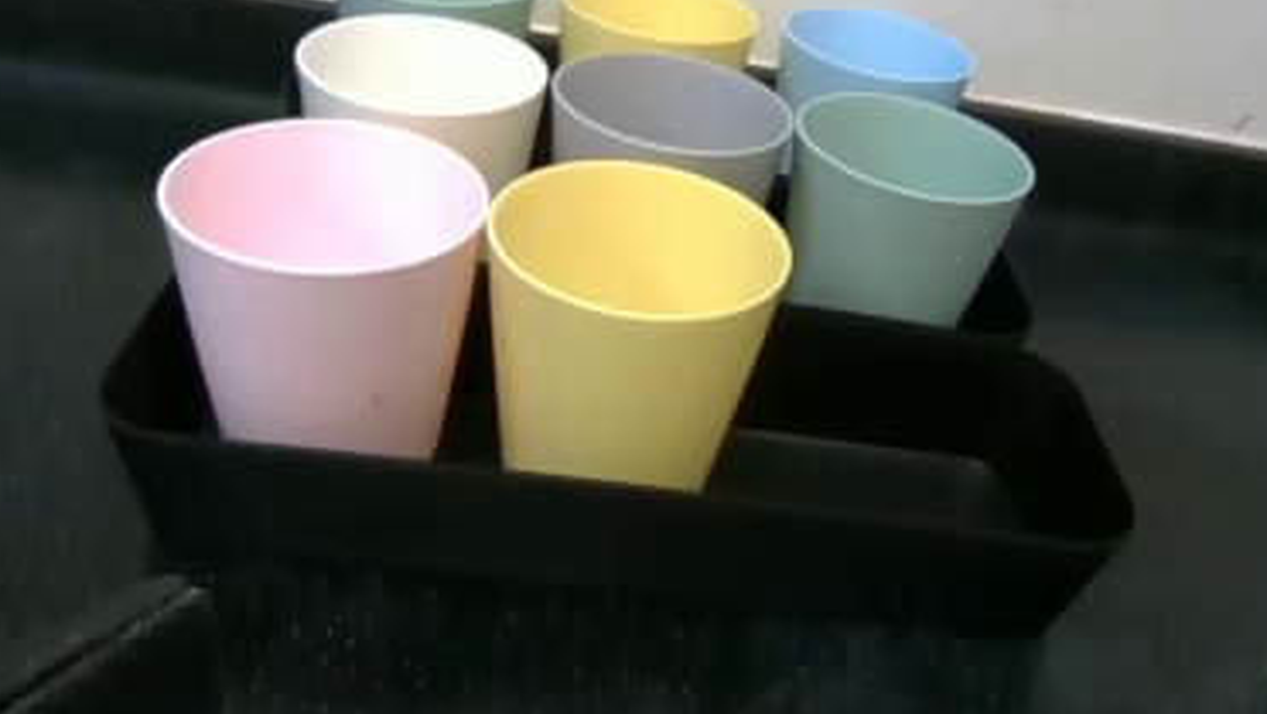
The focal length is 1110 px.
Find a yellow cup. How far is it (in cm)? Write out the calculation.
Position in the image: (636, 254)
Edges: (613, 480), (648, 165)
Apparent span = √((648 - 613)² + (480 - 165)²) = 317 px
Physical span ≈ 8.5 cm
Distance from the camera = focal length · physical span / apparent span = 1110 · 8.5 / 317 = 29.8 cm
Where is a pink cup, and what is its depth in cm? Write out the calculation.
Position in the image: (319, 210)
Edges: (297, 442), (330, 122)
Apparent span = √((330 - 297)² + (442 - 122)²) = 322 px
Physical span ≈ 8.4 cm
Distance from the camera = focal length · physical span / apparent span = 1110 · 8.4 / 322 = 29.0 cm
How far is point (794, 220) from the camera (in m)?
0.352
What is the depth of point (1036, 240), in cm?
50.8
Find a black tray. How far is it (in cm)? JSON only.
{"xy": [858, 445], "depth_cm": 35.4}
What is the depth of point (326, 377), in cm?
25.7
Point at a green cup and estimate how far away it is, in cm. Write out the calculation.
Position in the image: (882, 193)
Edges: (792, 190), (1008, 225)
Apparent span = √((1008 - 792)² + (225 - 190)²) = 219 px
Physical span ≈ 6.6 cm
Distance from the camera = focal length · physical span / apparent span = 1110 · 6.6 / 219 = 33.5 cm
